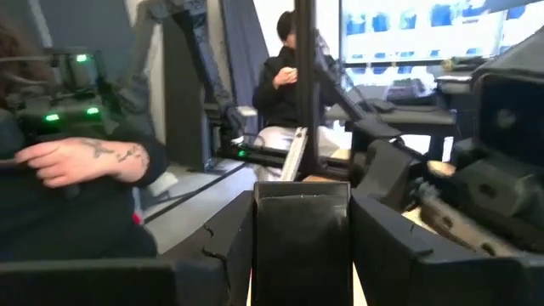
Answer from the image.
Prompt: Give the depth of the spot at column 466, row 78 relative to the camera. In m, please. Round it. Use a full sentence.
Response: Looking through the camera, the spot at column 466, row 78 is about 0.76 m away.

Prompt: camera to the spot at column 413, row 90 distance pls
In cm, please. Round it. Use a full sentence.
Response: The camera is separated from the spot at column 413, row 90 by 97 cm.

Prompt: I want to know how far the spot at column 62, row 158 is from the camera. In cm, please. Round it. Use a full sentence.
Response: Along the camera's viewing axis, the spot at column 62, row 158 is 48 cm out.

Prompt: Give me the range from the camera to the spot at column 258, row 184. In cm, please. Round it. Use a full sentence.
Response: The camera sees the spot at column 258, row 184 at a depth of 10 cm.

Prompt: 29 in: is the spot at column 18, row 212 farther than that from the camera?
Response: no

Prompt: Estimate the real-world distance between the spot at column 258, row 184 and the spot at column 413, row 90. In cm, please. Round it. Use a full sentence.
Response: The 3D distance between the spot at column 258, row 184 and the spot at column 413, row 90 comes to 103 cm.

